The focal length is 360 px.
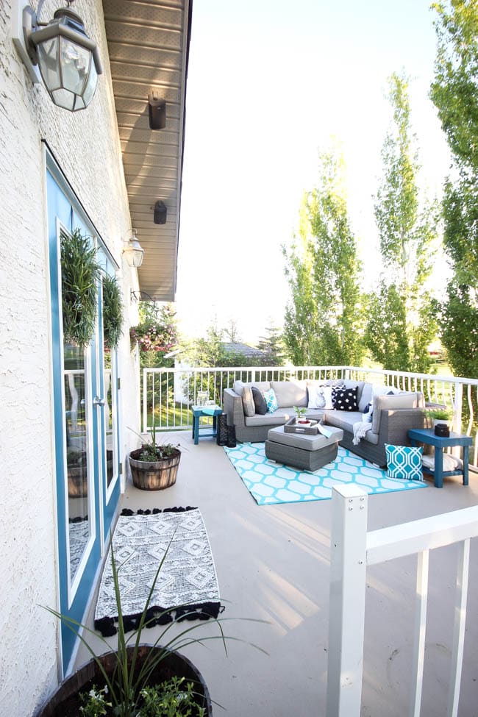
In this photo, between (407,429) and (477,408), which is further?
(477,408)

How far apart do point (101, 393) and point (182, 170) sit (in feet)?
8.87

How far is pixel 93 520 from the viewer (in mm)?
2076

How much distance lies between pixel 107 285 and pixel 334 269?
22.2 ft

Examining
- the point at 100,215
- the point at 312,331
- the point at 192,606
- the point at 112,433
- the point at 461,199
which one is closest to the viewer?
the point at 192,606

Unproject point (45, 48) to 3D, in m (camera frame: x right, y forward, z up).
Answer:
(-0.55, 1.02, 0.89)

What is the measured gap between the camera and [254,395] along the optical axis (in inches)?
213

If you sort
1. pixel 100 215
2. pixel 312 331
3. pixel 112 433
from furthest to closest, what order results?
1. pixel 312 331
2. pixel 112 433
3. pixel 100 215

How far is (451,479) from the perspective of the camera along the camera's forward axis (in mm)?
3885

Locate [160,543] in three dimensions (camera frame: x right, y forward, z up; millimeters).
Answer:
(-562, 2557, -1324)

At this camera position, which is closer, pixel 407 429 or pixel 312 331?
pixel 407 429

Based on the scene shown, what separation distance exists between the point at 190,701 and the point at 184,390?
26.1ft

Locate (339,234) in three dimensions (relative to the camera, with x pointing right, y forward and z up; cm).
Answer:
(233, 827, 287)

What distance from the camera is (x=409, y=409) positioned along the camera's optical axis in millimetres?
4105

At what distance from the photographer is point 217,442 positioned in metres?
5.18

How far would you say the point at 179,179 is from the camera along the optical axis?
4004 mm

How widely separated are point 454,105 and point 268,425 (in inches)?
207

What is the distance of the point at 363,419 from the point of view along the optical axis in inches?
183

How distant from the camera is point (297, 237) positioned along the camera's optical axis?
962cm

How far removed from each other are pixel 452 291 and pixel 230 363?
5734 mm

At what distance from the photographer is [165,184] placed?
4.18 meters

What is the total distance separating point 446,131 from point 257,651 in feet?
22.1

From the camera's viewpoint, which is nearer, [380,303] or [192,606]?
[192,606]
